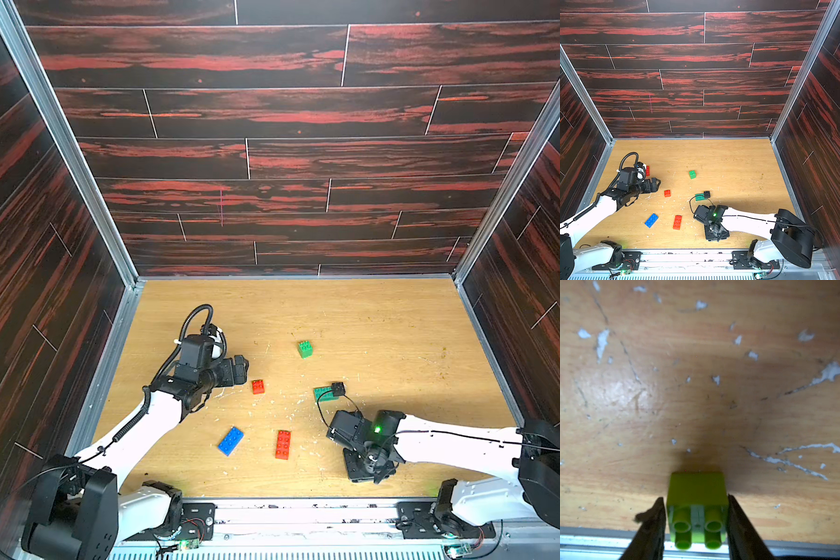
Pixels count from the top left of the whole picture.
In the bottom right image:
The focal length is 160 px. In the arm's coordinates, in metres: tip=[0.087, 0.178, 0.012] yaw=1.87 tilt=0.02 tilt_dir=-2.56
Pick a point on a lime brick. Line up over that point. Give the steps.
Lime brick: at (696, 487)
Where the gripper would land: (692, 505)
Gap right in the picture ≈ 0.002 m
Gap up in the picture ≈ 0.014 m
Picture right, in the arm's axes = (cos(yaw), sin(yaw)) = (cos(1.87), sin(1.87)) = (-0.295, 0.956)
Picture up, in the arm's axes = (-sin(yaw), cos(yaw)) = (-0.956, -0.295)
Move = gap right × picture right + gap up × picture up = 0.002 × (-0.295, 0.956) + 0.014 × (-0.956, -0.295) = (-0.014, -0.002) m
New position = tip + move = (0.087, 0.178) + (-0.014, -0.002) = (0.073, 0.176) m
Length of the move = √((-0.014)² + (-0.002)²) = 0.014 m
Lined up already (within 0.02 m)? 0.014 < 0.02, so yes
